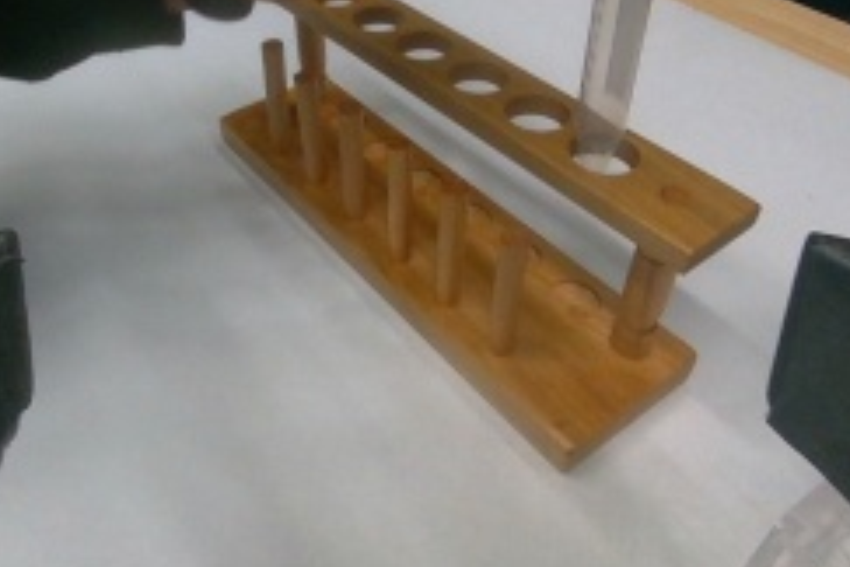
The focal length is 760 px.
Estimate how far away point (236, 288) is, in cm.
33.0
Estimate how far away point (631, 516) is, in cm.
24.6
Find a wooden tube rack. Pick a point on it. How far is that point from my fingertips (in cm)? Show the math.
Where the fingertips would meet: pixel (380, 260), depth: about 11.2 cm
Wooden tube rack: pixel (561, 348), depth: about 27.8 cm
Forward = object depth - fingertip depth = 27.8 - 11.2 = 16.6 cm
Right of the fingertips: about 7.9 cm
Down from the fingertips: about 4.2 cm
Straight-line distance = sqrt(forward^2 + right^2 + down^2) = sqrt(16.6^2 + 7.9^2 + 4.2^2) = 18.9 cm
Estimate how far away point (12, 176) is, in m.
0.397
